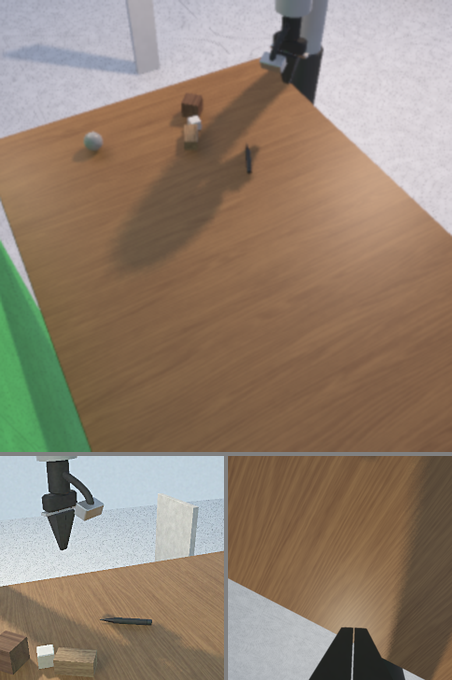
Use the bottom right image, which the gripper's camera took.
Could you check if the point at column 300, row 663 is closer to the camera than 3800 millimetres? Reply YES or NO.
YES
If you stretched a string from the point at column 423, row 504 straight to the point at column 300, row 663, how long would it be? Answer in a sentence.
The estimated distance from the point at column 300, row 663 to the point at column 423, row 504 is 1777 millimetres.
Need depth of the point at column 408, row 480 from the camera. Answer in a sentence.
In camera coordinates, the point at column 408, row 480 has a depth of 167 millimetres.
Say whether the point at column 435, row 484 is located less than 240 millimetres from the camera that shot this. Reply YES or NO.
YES
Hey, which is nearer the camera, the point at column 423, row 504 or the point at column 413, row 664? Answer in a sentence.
Looking at the point at column 423, row 504 and the point at column 413, row 664, what sits nearer the lens is the point at column 423, row 504.
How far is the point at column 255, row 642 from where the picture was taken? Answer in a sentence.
The estimated depth of the point at column 255, row 642 from the camera is 1561 millimetres.
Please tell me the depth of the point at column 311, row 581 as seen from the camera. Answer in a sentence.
From the viewpoint of this photo, the point at column 311, row 581 is 222 millimetres away.
